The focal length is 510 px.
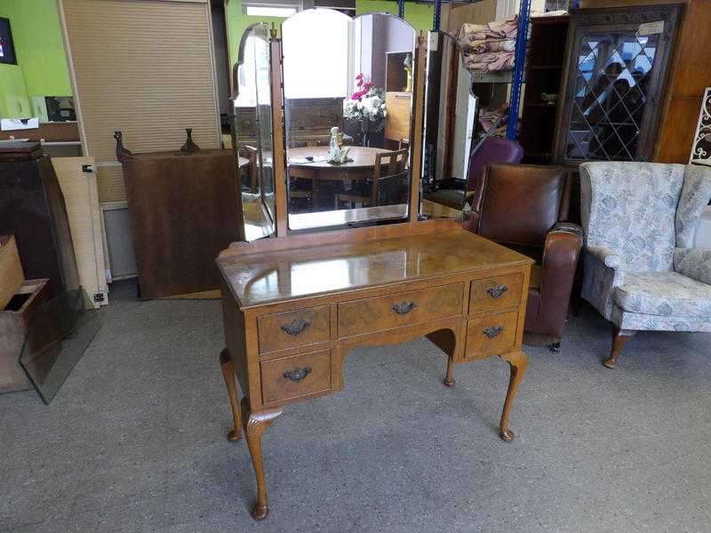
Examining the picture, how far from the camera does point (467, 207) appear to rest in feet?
9.87

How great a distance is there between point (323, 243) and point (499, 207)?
1.60 metres

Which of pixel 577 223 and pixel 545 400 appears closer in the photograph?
pixel 545 400

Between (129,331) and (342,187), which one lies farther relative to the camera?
(129,331)

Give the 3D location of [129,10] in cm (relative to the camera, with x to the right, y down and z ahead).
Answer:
(-141, -160, 316)

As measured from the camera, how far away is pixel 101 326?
3.12 metres

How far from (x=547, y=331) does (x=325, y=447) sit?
1407 millimetres

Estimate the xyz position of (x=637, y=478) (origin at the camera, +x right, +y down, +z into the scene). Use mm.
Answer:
(1080, 811, 1938)

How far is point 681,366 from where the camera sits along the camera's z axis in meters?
2.74

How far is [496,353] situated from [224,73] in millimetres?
5120

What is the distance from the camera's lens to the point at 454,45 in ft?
8.03

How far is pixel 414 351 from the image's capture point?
287 centimetres

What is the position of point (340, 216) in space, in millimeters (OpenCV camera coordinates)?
(-64, -218, 2195)

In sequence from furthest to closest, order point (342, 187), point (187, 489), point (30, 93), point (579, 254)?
point (30, 93) > point (579, 254) > point (342, 187) > point (187, 489)

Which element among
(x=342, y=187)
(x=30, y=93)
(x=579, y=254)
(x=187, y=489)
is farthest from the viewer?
(x=30, y=93)

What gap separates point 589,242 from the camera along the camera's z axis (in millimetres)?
2977

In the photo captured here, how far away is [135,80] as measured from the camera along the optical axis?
3.28 meters

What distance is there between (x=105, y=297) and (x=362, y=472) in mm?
2256

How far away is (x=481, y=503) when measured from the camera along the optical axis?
182 cm

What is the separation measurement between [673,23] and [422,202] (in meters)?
2.21

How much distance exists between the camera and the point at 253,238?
221cm

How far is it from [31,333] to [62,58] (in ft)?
17.6

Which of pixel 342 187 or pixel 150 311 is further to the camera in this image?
pixel 150 311
